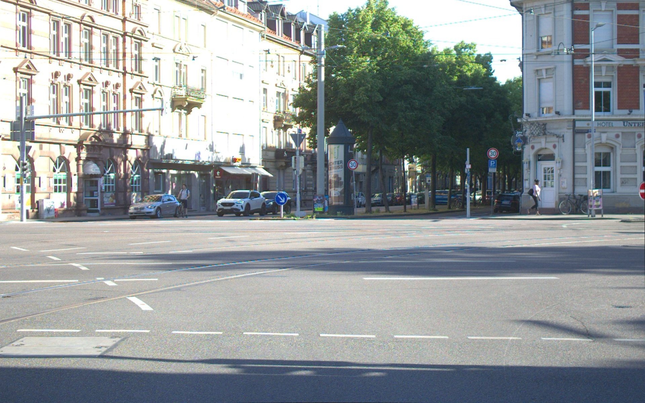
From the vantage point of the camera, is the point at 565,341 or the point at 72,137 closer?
the point at 565,341

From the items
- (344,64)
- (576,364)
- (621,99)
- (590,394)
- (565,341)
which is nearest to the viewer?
(590,394)

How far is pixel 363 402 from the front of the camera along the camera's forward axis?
25.7 ft

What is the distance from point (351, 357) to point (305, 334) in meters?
1.42

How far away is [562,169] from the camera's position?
5877 cm

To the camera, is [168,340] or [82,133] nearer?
[168,340]

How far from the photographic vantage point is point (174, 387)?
27.1 feet

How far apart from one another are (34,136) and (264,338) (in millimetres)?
49660

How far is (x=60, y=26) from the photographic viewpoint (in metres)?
64.6

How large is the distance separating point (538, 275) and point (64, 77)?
51087mm

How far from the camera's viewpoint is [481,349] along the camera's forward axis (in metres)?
10.2

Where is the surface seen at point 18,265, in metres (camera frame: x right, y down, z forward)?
(-5.02, 1.13, 19.15)

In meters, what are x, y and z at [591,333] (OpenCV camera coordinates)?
(2.68, 1.34, 11.40)

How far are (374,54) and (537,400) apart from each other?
63.0m

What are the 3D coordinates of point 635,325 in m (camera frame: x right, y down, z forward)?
(3.31, 1.33, 12.09)

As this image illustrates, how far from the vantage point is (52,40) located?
208 ft

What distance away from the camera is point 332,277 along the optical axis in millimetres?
17174

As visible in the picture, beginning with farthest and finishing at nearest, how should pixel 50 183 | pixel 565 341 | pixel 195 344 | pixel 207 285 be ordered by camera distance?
pixel 50 183
pixel 207 285
pixel 565 341
pixel 195 344

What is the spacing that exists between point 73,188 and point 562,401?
60.8 m

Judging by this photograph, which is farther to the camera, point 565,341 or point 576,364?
point 565,341

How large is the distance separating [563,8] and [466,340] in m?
49.7

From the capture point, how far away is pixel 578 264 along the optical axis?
65.1ft

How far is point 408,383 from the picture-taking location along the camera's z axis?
8508 mm
